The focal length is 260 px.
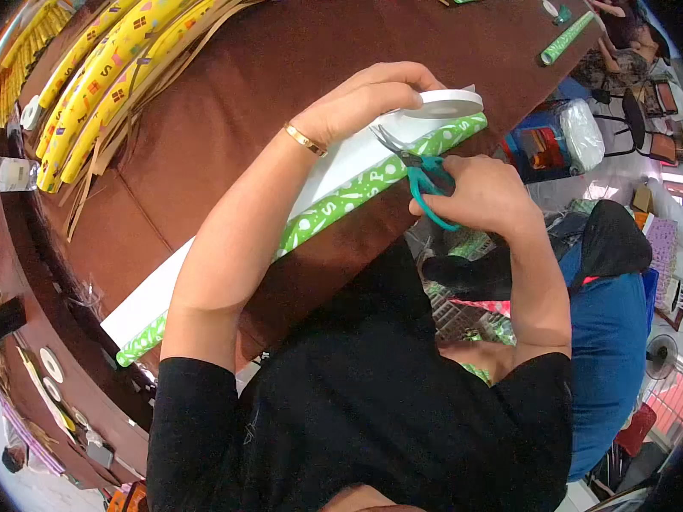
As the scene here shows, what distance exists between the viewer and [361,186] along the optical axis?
0.29 metres

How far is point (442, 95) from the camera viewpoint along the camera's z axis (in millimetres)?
176

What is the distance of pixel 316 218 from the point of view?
0.29 metres

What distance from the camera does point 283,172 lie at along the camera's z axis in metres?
0.21

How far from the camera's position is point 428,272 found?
1153 millimetres

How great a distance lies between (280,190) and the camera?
8.43 inches

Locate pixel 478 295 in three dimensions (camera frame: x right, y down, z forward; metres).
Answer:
(0.700, 0.199, 1.193)

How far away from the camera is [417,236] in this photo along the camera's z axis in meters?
1.13

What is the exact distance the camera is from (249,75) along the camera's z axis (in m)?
0.27

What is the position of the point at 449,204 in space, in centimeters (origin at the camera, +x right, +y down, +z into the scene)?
(10.8, -5.2, 24.3)

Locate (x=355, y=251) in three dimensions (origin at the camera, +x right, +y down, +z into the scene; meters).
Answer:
(0.018, -0.006, 0.332)

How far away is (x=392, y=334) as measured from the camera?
0.40 meters
